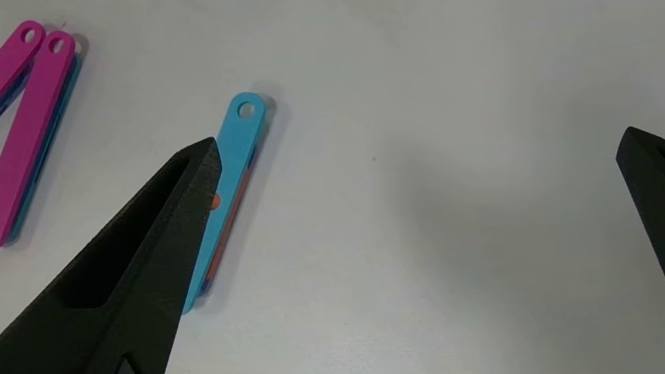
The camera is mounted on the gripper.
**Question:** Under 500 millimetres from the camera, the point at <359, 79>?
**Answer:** yes

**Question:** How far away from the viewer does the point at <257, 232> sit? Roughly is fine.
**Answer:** 275 millimetres

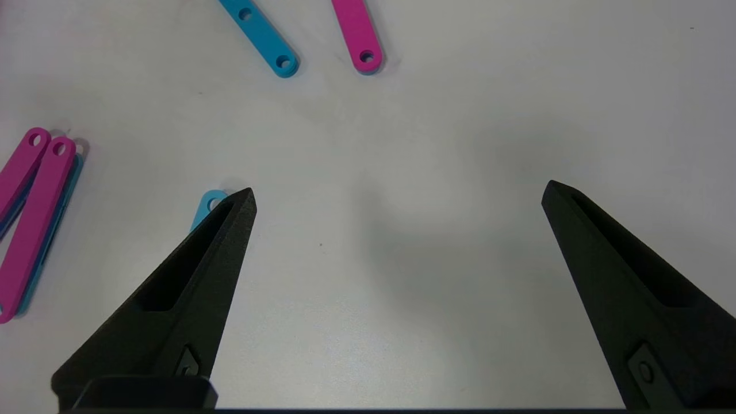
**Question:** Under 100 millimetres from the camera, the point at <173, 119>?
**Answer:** no

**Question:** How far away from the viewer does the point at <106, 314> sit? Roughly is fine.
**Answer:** 242 millimetres

